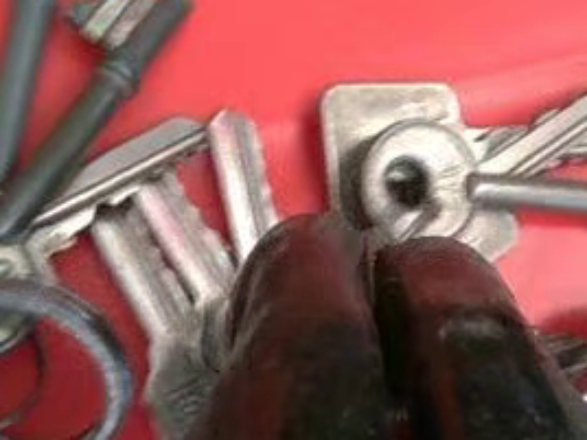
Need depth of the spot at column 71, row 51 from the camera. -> 12.9 centimetres
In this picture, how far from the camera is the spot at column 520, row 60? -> 15.7 centimetres
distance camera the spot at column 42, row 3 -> 12.6 centimetres
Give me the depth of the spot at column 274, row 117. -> 13.3 centimetres
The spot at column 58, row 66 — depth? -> 12.8 centimetres
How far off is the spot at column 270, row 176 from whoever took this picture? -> 13.3 centimetres
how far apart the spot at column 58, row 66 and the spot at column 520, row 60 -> 7.9 centimetres
